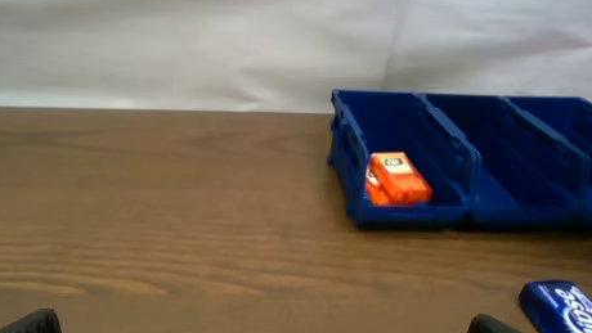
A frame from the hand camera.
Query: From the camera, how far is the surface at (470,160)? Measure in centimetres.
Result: Around 37.6 centimetres.
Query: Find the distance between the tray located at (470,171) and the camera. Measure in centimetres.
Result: Somewhere near 37.6 centimetres.
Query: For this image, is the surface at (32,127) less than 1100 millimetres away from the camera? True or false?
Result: true
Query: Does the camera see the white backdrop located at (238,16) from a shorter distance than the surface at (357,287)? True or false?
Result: false
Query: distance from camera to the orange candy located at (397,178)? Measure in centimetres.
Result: Roughly 39.4 centimetres.
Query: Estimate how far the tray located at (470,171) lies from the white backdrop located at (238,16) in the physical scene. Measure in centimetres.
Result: About 34.4 centimetres, straight-line.
